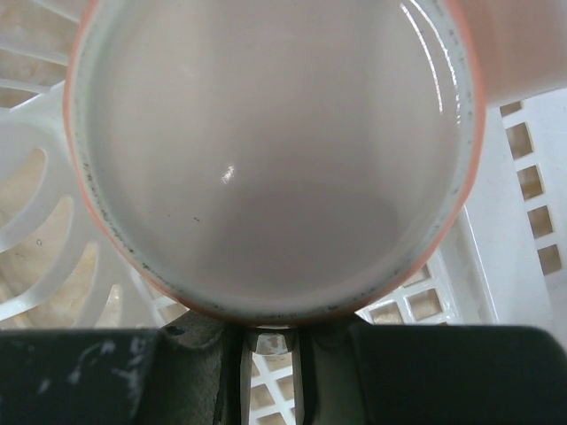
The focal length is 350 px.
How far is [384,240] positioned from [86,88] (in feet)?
0.245

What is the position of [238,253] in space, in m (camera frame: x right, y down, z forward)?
(-0.010, 0.009, 0.080)

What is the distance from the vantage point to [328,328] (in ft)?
0.255

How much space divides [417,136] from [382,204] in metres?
0.017

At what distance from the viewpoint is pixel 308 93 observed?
0.243ft

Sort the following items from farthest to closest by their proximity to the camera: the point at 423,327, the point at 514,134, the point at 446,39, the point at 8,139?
the point at 8,139, the point at 514,134, the point at 446,39, the point at 423,327

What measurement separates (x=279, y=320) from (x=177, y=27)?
0.224ft

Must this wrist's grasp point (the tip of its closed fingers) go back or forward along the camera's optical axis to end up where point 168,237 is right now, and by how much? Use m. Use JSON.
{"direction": "back", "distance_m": 0.068}

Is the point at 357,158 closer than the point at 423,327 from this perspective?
No

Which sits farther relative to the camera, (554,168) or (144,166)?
(554,168)

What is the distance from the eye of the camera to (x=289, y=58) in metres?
0.072

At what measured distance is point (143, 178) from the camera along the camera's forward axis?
0.262 feet

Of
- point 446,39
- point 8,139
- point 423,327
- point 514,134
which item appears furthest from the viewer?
point 8,139

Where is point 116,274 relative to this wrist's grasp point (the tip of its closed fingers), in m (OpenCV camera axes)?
(-0.081, 0.010, 0.026)

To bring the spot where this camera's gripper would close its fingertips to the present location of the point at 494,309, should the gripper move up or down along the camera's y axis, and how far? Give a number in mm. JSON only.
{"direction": "down", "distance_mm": 26}

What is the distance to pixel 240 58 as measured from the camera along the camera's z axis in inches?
2.89

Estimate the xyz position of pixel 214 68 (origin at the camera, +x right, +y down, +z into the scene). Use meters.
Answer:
(-0.015, -0.032, 0.074)

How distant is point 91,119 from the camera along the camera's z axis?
77 millimetres

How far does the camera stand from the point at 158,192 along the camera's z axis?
0.263ft

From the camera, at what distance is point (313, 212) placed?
78 mm

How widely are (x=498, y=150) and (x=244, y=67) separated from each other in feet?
0.410

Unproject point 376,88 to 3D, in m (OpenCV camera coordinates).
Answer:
(0.020, -0.027, 0.074)

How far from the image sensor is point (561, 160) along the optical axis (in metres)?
0.150

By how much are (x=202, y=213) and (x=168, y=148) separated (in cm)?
1.7

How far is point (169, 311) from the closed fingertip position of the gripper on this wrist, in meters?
0.068

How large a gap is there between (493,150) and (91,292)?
0.204 metres

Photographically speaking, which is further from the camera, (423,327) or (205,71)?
(205,71)
